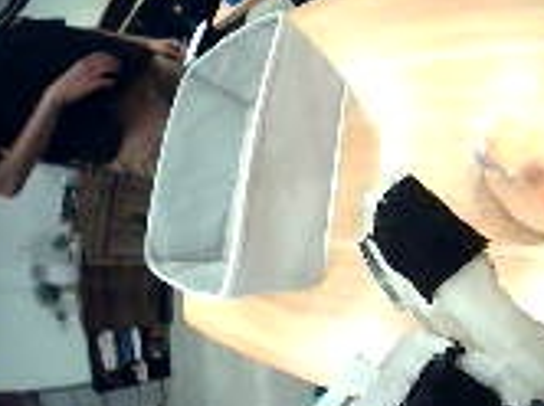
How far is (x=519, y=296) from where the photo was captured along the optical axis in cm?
16.1

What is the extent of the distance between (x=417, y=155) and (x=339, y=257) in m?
0.169

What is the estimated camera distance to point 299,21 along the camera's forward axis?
1.659ft

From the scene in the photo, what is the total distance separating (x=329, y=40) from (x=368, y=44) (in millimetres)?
92

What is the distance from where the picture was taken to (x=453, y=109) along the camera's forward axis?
25.0cm

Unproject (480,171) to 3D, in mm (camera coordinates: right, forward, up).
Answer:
(227, 218, 43)

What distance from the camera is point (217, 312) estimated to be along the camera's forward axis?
0.488 m

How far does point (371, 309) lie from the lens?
27.4 cm

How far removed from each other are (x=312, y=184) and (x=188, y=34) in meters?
2.770

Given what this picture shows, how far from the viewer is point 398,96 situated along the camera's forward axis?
1.011 ft

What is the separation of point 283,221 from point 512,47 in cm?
38.1

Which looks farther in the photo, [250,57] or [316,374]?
[250,57]

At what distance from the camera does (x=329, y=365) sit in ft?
0.976

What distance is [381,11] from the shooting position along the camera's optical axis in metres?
0.358

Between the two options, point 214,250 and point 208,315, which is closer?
point 214,250

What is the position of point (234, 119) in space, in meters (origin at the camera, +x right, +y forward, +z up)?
(-0.076, 0.487, 0.163)

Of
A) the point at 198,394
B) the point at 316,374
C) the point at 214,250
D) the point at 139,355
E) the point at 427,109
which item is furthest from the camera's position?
the point at 139,355

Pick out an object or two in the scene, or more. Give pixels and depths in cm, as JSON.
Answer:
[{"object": "grey rectangular container", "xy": [247, 162], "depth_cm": 23.7}, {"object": "orange toy", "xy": [542, 178], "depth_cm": 10.6}]
